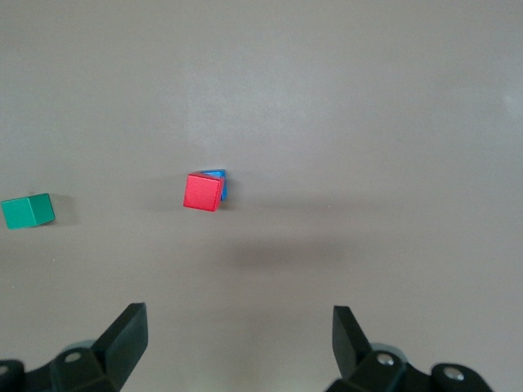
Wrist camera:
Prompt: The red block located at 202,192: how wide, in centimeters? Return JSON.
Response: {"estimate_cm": 5.3}

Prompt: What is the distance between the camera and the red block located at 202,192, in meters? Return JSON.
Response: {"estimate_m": 0.461}

